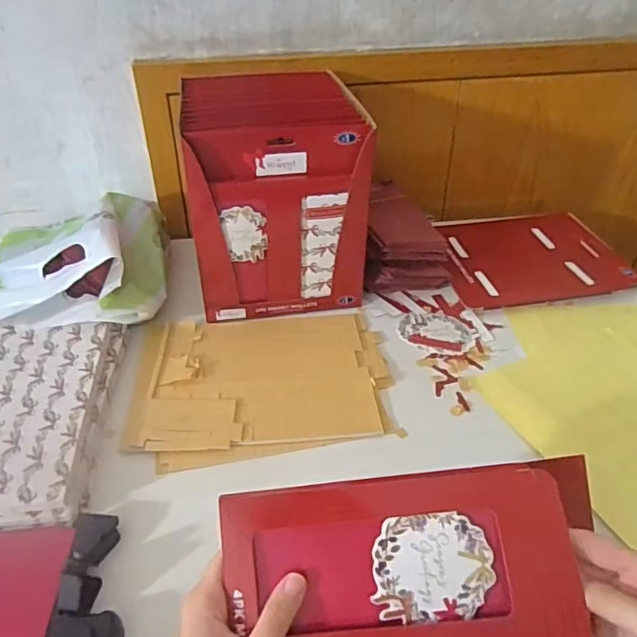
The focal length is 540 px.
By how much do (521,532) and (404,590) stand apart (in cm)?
7.7

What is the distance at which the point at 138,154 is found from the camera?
782mm

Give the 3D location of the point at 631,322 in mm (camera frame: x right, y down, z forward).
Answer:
(393, 3, 689)

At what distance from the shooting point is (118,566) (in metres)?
0.448

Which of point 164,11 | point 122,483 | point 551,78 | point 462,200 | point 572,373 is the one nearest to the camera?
point 122,483

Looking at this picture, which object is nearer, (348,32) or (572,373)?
(572,373)

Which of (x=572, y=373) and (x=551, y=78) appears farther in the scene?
(x=551, y=78)

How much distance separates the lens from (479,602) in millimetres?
324

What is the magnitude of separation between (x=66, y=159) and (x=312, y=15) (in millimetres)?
410

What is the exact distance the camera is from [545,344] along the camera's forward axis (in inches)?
25.72

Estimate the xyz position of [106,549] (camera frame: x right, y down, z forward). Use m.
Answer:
(-0.177, 0.191, 0.451)

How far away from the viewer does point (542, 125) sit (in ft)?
2.823

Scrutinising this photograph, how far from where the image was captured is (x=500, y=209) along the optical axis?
3.039 feet

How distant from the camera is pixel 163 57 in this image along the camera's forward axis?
2.339ft

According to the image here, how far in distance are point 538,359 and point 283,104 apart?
0.421 meters

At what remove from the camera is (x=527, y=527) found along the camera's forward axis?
1.081 feet

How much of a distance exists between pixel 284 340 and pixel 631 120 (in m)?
0.683

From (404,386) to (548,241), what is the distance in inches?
14.79

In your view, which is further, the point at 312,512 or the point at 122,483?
the point at 122,483

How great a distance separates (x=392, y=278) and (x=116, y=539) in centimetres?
41.9

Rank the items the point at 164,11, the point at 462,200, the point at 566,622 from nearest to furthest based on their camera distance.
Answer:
the point at 566,622, the point at 164,11, the point at 462,200

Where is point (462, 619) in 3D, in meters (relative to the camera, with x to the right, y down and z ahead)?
(0.083, 0.174, 0.322)

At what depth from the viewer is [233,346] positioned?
64.2cm
